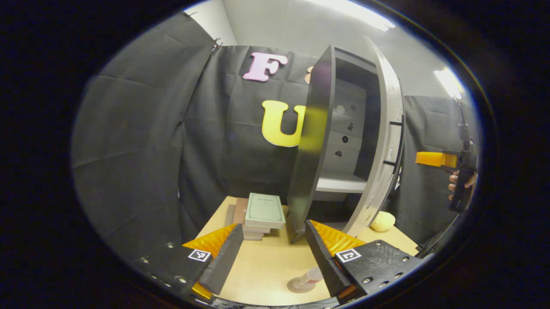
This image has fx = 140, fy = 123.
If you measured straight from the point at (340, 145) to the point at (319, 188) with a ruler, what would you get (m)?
Best guess: 0.412 m.
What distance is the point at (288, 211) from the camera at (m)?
Approximately 0.773 m.
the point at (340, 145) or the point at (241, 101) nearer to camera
The point at (340, 145), by the look of it.
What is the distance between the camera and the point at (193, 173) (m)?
I'd say 0.819 m.
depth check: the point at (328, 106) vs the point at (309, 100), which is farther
Farther: the point at (309, 100)
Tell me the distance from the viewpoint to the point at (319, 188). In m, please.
About 0.441 m from the camera.
